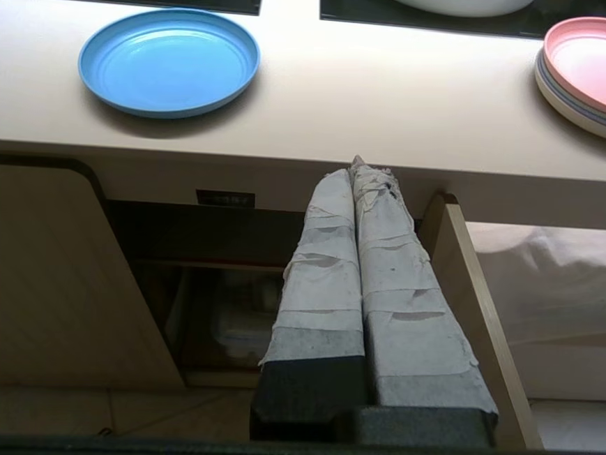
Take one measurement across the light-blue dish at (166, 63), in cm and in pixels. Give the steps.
Physical size ≈ 19.8 cm
Edges: (79, 63), (259, 63)
Size in the image = 259 - 79 = 180 px
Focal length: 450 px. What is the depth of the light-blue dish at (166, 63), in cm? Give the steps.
Distance from the camera = focal length · physical size / size in the image = 450 · 19.8 / 180 = 49.5 cm
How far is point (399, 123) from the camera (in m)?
0.51
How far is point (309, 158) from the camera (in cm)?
46.8
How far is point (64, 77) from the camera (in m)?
0.51
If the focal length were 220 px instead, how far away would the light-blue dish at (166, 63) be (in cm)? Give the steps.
Distance from the camera = focal length · physical size / size in the image = 220 · 19.8 / 180 = 24.2 cm
